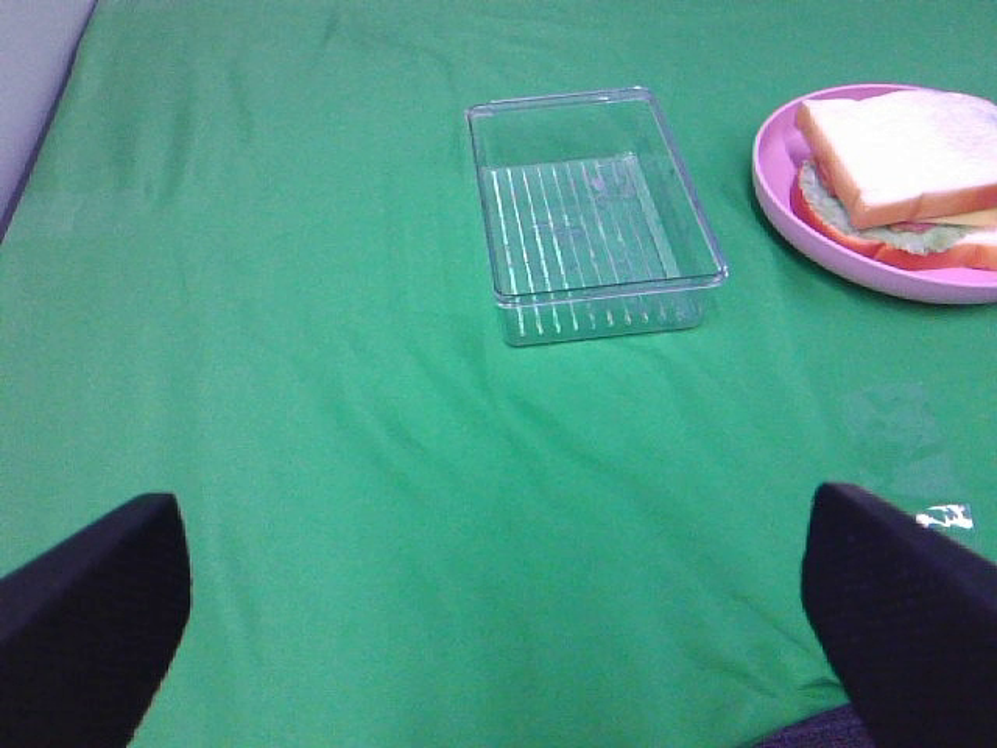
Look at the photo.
| distance, fingertips to the sandwich | 44 cm. |
